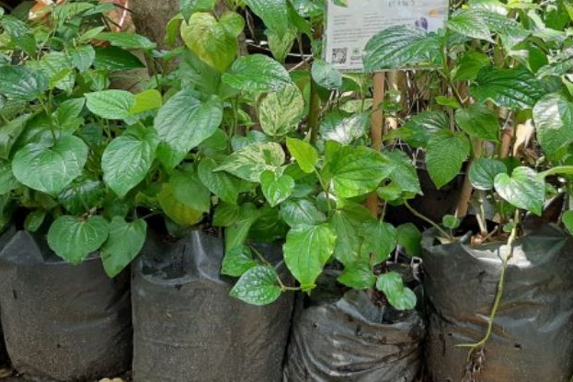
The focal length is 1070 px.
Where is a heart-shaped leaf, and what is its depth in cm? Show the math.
Pixel: (51, 164)
Opposite edges: (13, 174), (87, 152)
Size in pixels = √((87 - 13)² + (174 - 152)²) = 77 px
Real size ≈ 15.2 cm
Distance from the camera = focal length · real size / size in pixels = 1070 · 15.2 / 77 = 211.2 cm
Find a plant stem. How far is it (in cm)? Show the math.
Pixel: (498, 293)
Opposite edges: (470, 357), (516, 212)
Size in pixels = √((516 - 470)² + (357 - 212)²) = 152 px
Real size ≈ 31.2 cm
Distance from the camera = focal length · real size / size in pixels = 1070 · 31.2 / 152 = 219.6 cm
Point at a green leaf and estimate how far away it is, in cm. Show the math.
Pixel: (187, 122)
Opposite edges: (162, 161), (213, 96)
Size in pixels = √((213 - 162)² + (161 - 96)²) = 83 px
Real size ≈ 15.8 cm
Distance from the camera = focal length · real size / size in pixels = 1070 · 15.8 / 83 = 203.7 cm
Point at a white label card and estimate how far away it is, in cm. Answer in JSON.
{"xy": [378, 16], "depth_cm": 214.4}
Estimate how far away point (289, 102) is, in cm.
220.5
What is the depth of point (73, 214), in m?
2.281
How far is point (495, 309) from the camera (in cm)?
217.2
